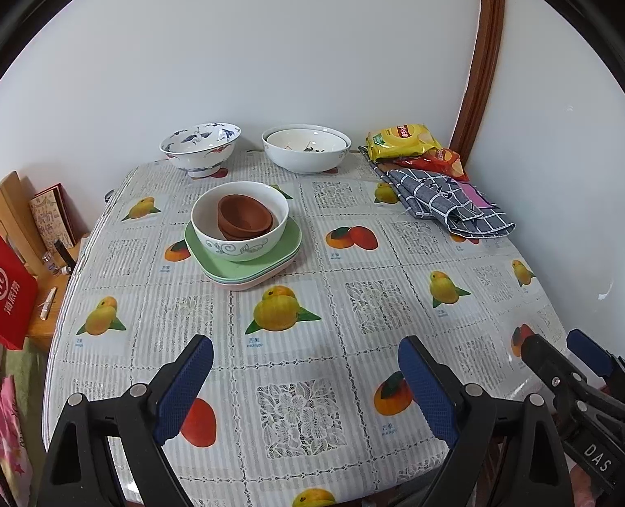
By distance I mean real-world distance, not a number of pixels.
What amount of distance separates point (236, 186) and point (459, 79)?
748mm

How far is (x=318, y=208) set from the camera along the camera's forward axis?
436 mm

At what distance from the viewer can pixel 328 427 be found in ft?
0.660

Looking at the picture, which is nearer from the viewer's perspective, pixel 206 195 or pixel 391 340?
pixel 391 340

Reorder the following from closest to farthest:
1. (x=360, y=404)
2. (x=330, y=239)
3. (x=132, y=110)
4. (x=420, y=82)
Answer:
(x=360, y=404) → (x=330, y=239) → (x=132, y=110) → (x=420, y=82)

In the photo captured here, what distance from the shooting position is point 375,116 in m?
0.614

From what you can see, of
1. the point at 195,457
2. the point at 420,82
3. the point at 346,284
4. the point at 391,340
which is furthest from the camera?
the point at 420,82

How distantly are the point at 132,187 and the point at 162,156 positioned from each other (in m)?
0.139

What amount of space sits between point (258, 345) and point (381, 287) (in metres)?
0.177

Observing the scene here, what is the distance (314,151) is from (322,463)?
60.7 cm

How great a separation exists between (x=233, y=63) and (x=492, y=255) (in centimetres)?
70.2

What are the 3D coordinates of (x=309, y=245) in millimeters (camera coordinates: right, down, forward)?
(-5, -11, 369)

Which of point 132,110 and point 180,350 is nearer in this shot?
point 180,350

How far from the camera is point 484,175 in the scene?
0.631 meters

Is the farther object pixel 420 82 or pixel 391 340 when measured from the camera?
pixel 420 82

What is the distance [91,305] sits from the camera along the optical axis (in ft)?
0.816

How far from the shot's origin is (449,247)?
411 mm

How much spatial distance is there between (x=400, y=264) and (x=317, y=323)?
0.165 m

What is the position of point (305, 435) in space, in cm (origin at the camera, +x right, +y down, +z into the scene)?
(-0.6, 17.2, 19.4)

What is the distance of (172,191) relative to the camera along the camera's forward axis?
44.1cm

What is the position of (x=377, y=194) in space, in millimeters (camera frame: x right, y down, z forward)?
(131, -121, 493)

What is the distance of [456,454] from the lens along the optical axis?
0.042 meters

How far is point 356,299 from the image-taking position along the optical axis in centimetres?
31.1
